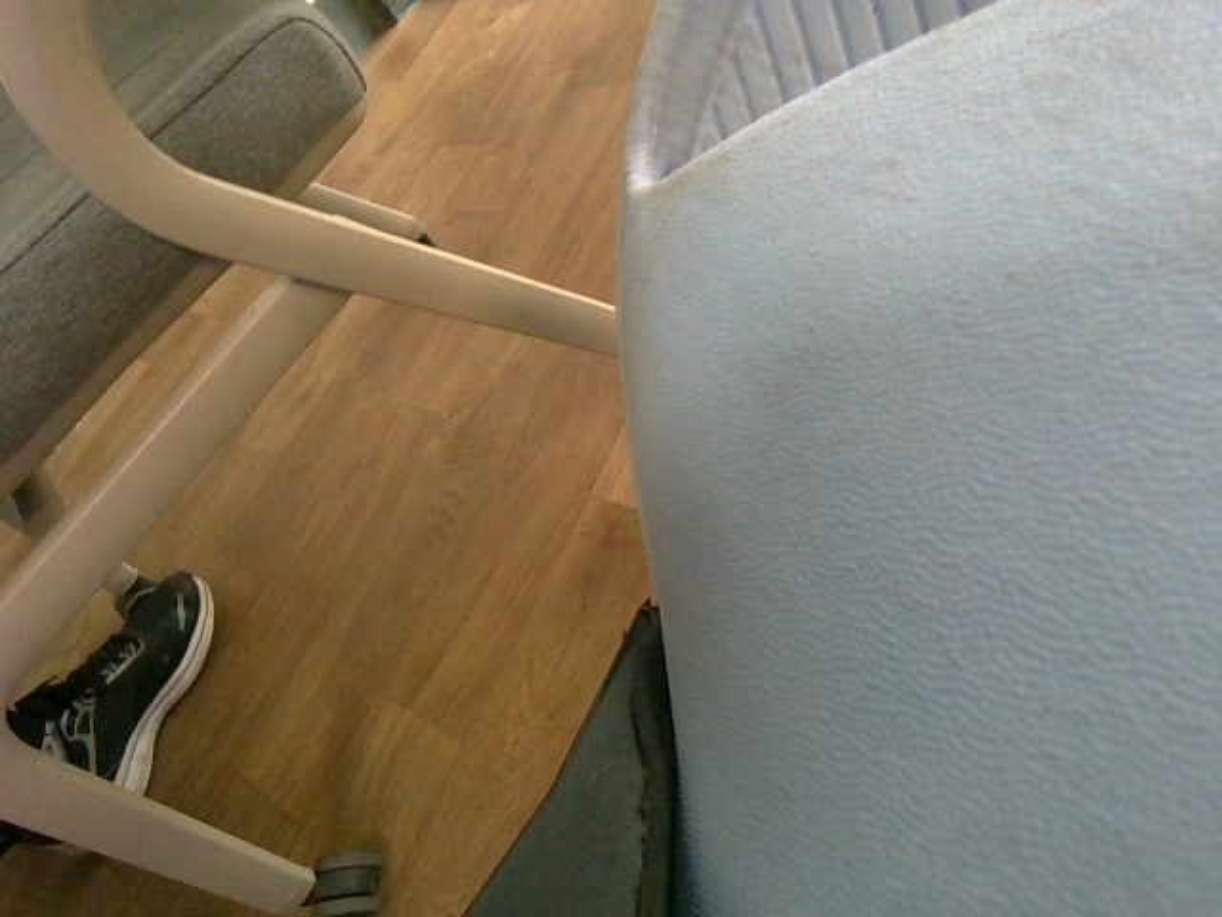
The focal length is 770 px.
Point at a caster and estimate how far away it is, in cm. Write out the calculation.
Pixel: (346, 881)
Endpoints: (316, 883), (379, 883)
Span in the image = 379 - 316 = 63 px
Physical span ≈ 4.7 cm
Distance from the camera = focal length · physical span / span in the image = 770 · 4.7 / 63 = 57.4 cm
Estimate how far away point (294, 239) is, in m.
0.354
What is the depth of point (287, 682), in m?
0.748
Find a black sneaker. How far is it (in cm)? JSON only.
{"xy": [115, 677], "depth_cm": 75.3}
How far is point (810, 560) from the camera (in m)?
0.063
